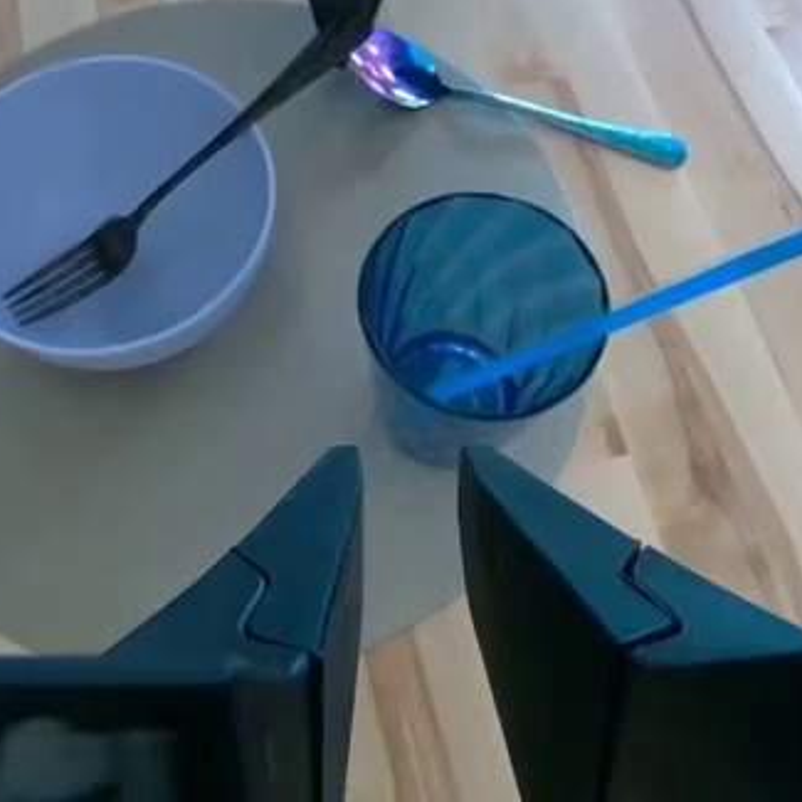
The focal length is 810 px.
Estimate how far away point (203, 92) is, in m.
0.36
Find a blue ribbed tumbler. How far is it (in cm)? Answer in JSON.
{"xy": [479, 334], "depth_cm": 37.6}
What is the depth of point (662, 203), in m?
0.43
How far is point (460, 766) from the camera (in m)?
0.33
